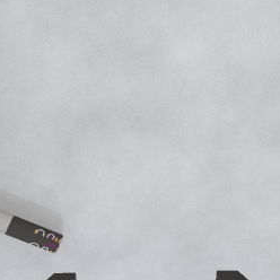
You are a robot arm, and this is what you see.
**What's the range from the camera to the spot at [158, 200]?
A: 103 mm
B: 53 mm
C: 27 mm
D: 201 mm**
D

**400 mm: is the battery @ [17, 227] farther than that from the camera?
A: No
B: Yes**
A

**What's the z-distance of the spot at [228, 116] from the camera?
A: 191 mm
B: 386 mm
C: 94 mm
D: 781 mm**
A

